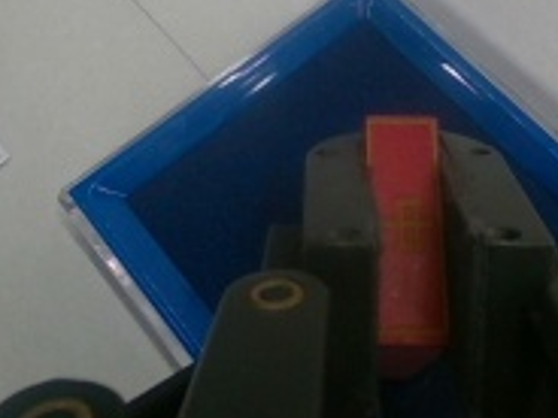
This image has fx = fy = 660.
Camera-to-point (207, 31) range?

I'd say 16.7 centimeters.

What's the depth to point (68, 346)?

The camera is 14.4 centimeters from point (68, 346).

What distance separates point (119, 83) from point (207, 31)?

I'd say 2.5 centimeters.

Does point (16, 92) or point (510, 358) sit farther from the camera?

Point (16, 92) is more distant.

